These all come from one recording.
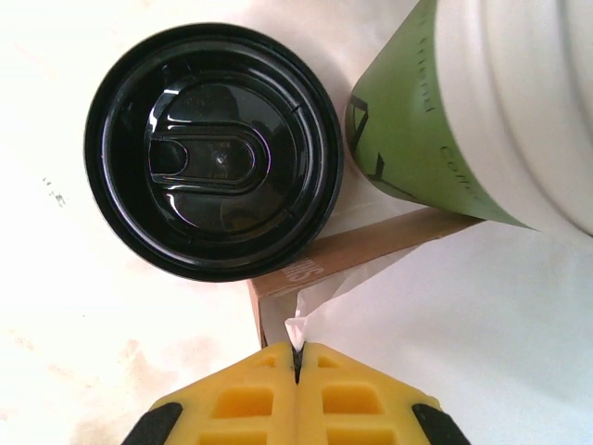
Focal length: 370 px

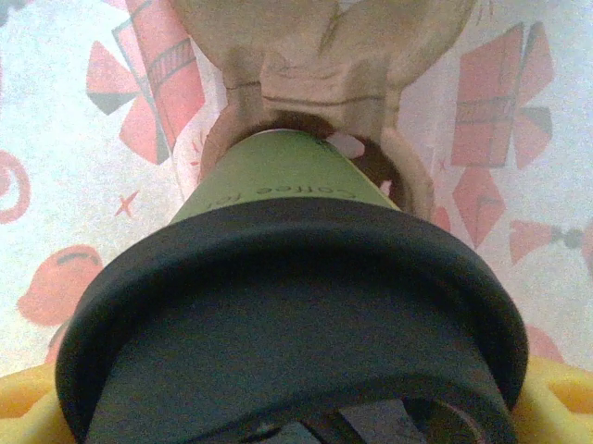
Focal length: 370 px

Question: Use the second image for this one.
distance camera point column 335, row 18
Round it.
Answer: The camera is 0.14 meters from point column 335, row 18.

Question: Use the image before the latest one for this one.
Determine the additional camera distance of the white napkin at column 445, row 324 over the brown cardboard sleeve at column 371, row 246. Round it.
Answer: It's 0.05 meters farther away.

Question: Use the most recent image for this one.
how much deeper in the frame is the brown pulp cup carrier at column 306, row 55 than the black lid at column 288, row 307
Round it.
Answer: 0.09 meters.

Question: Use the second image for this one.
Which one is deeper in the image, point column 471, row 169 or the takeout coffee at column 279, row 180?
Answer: Looks like point column 471, row 169.

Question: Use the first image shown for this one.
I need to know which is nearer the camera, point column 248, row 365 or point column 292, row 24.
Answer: Should be point column 248, row 365.

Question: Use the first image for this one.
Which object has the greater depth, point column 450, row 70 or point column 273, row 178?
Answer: Point column 273, row 178 sits farther back.

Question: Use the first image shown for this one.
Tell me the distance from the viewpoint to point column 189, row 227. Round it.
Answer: The camera is 0.15 meters from point column 189, row 227.

